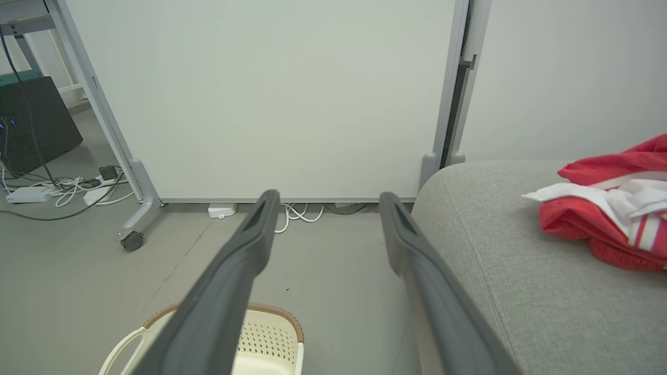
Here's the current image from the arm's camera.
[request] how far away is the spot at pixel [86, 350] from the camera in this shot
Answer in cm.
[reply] 53.9cm
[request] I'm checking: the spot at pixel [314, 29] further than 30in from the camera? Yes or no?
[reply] No
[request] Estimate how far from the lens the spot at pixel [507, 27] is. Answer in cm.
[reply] 55.1cm
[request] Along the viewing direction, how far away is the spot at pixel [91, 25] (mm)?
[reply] 617mm
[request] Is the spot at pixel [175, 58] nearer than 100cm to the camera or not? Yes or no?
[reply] Yes
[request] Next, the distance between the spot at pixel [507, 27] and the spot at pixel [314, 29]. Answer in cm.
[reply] 43.7cm
